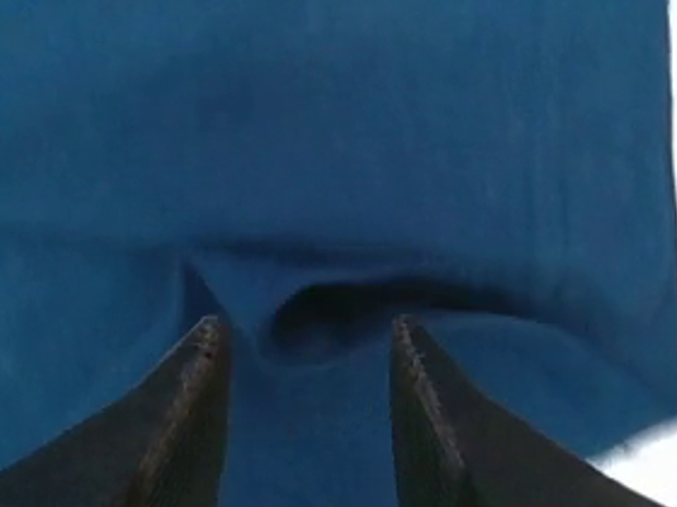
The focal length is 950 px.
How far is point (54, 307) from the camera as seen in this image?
0.20 meters

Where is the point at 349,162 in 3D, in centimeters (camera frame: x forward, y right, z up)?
(18.9, 0.2, 1.8)

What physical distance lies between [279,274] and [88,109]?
50 millimetres

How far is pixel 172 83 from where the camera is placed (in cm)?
18.7

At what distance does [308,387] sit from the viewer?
0.20 metres

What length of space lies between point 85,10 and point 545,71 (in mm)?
92

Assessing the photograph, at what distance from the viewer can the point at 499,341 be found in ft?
0.63

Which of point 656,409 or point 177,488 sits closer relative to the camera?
point 177,488

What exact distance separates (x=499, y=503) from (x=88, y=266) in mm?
134

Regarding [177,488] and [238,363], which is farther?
[238,363]

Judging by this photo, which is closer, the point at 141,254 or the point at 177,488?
the point at 177,488

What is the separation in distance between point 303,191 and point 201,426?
8.5 centimetres

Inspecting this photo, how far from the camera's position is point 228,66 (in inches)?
7.38

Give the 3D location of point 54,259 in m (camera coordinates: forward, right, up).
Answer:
(0.194, -0.059, -0.001)

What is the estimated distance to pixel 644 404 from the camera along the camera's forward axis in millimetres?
197

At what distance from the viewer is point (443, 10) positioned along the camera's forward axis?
189mm

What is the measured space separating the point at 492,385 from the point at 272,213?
0.186 feet

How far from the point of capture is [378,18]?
0.621ft

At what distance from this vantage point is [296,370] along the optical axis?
0.19 metres

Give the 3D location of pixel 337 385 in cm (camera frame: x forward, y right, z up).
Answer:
(19.5, 0.0, -2.7)

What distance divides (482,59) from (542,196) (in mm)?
30
